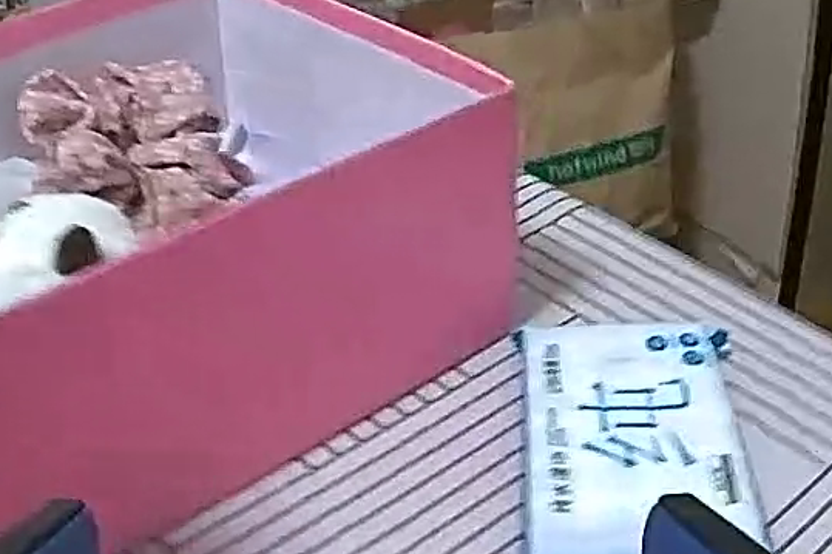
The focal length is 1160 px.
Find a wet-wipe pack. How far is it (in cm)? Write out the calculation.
Pixel: (630, 414)
Edge pixels: (527, 463), (746, 460)
Size in pixels = sqrt((746 - 527)**2 + (463 - 460)**2) = 219 px
Actual size ~ 7.5 cm
Distance from the camera = focal length * actual size / size in pixels = 1160 * 7.5 / 219 = 39.7 cm
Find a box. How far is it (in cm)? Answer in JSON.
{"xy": [193, 364], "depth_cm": 35.4}
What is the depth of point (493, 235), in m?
0.428
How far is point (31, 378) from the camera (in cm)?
31.5
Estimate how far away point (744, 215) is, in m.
1.423
